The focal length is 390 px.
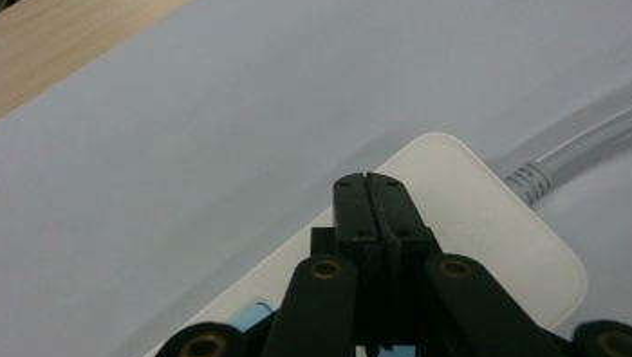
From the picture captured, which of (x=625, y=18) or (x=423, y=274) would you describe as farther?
(x=625, y=18)

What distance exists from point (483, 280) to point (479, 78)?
0.425ft

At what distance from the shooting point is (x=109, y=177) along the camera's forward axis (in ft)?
0.61

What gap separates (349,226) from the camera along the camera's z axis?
0.271 feet

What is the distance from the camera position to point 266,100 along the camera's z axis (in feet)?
0.61

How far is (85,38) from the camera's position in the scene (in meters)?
0.25

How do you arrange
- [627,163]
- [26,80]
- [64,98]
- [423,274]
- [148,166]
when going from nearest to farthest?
[423,274] < [627,163] < [148,166] < [64,98] < [26,80]

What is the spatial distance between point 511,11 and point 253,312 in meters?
0.17

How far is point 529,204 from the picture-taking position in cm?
13.5

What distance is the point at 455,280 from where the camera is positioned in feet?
0.22

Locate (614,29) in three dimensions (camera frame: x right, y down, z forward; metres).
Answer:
(0.134, -0.067, 0.168)

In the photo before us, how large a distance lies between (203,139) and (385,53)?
0.09m

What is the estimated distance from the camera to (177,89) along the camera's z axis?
0.642ft

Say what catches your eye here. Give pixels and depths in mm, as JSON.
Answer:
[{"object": "power strip", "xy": [493, 240], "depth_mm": 121}]

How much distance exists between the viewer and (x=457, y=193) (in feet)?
0.42

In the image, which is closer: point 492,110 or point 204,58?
point 492,110

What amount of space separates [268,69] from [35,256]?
0.444 feet

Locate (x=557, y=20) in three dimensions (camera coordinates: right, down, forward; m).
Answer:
(0.111, -0.073, 0.174)
